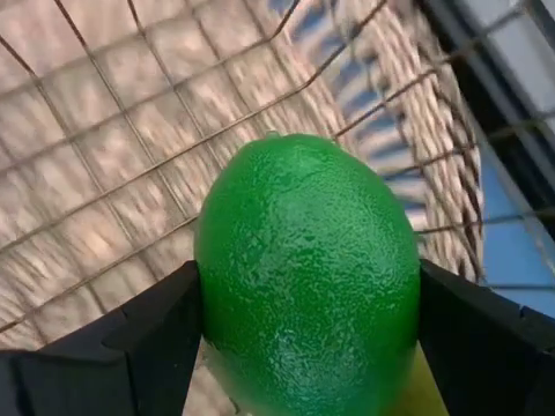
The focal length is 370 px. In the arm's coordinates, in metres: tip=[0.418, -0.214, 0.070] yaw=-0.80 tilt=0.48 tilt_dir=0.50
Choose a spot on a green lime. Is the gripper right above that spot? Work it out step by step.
Green lime: at (308, 266)
Where the gripper would land: (303, 273)
Gap right in the picture ≈ -0.006 m
Gap up in the picture ≈ 0.003 m
Picture right, in the arm's axes = (cos(yaw), sin(yaw)) = (cos(-0.80), sin(-0.80)) = (0.697, -0.717)
Picture up, in the arm's axes = (-sin(yaw), cos(yaw)) = (0.717, 0.697)
Move = gap right * picture right + gap up * picture up = -0.006 * (0.697, -0.717) + 0.003 * (0.717, 0.697) = (-0.002, 0.006) m
New position = tip + move = (0.418, -0.214) + (-0.002, 0.006) = (0.416, -0.208) m
Length of the move = sqrt((-0.002)^2 + 0.006^2) = 0.006 m
Lined up (within 0.02 m)? 0.006 < 0.02, so yes
